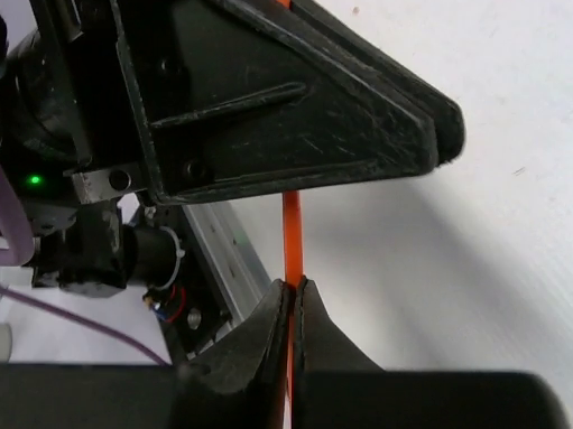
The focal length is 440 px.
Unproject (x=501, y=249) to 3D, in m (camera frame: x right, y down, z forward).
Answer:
(0.132, 0.021, 0.259)

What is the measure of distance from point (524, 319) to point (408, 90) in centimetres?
20.3

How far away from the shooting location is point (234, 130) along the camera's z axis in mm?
128

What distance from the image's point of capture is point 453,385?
0.103 feet

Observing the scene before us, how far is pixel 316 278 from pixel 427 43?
19.6cm

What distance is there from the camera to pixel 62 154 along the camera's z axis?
212 millimetres

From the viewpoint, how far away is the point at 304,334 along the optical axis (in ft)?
0.30

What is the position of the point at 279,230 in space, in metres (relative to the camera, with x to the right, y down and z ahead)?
(-0.005, 0.014, 0.392)

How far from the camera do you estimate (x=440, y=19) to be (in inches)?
12.46

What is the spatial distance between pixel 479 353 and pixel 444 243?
73 mm

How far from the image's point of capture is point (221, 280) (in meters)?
0.43

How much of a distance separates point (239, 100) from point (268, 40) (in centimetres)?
1.8

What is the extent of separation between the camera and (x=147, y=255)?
42.7 centimetres

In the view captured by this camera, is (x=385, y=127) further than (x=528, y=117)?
No

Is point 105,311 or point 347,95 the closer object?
point 347,95

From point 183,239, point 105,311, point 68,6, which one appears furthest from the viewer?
point 105,311

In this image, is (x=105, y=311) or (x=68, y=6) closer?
(x=68, y=6)

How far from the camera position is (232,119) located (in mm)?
128

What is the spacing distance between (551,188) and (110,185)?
9.24 inches

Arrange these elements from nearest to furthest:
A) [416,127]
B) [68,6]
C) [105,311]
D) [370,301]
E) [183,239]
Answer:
[416,127], [68,6], [370,301], [183,239], [105,311]

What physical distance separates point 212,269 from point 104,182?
30.9cm

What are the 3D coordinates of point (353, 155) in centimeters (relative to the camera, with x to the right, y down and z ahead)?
(1.6, -1.4, 10.6)

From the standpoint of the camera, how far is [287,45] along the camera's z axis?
0.11 meters
